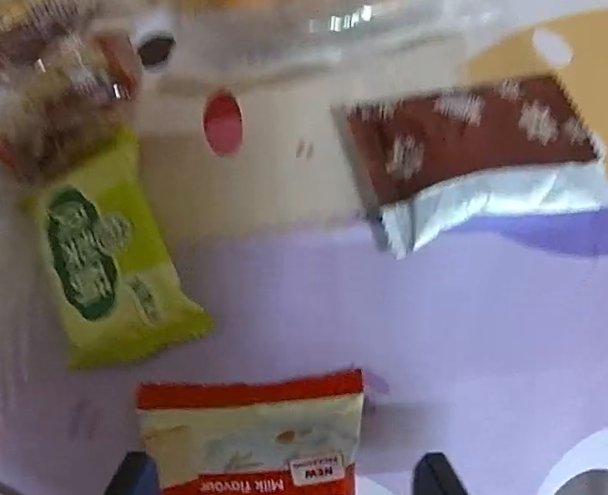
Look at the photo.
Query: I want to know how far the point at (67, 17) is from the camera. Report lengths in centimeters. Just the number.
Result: 16.5
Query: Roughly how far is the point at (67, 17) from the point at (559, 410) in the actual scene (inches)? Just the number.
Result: 8.7
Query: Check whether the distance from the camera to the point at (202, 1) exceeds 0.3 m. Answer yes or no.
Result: no
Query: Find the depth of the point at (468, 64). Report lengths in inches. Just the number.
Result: 6.8
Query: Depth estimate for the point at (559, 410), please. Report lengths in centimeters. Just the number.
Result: 14.3
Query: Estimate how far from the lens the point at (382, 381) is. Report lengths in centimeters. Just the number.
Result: 14.9
